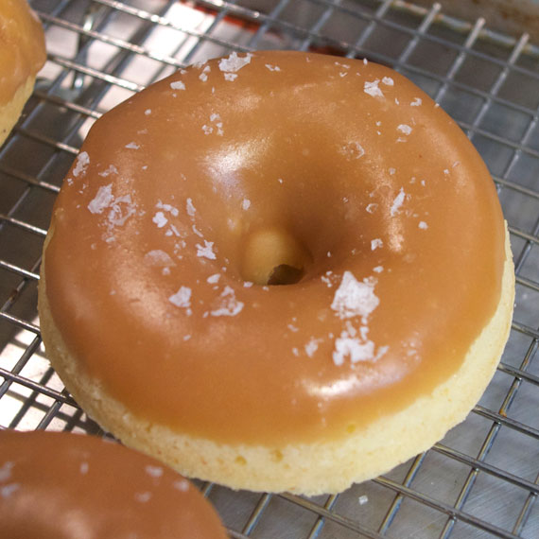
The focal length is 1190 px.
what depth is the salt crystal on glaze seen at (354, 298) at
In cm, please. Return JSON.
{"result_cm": 19.8}

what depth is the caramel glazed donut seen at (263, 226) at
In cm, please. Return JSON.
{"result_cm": 21.9}

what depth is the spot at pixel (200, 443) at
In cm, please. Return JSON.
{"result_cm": 19.4}

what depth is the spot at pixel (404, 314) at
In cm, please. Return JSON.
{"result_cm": 19.7}

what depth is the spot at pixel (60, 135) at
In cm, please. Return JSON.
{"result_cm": 26.8}

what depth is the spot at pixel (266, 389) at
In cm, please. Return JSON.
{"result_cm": 19.2}

